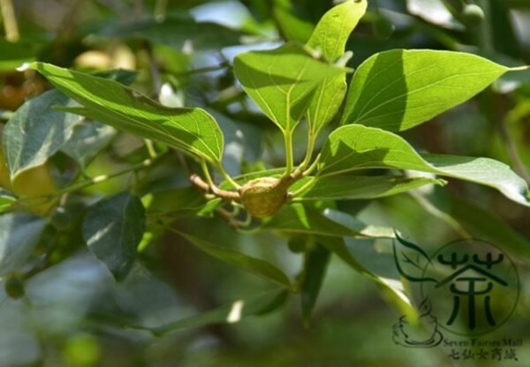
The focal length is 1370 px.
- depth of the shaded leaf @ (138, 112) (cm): 53
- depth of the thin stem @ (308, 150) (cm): 52
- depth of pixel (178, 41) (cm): 74
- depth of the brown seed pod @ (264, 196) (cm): 53
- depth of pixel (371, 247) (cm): 65
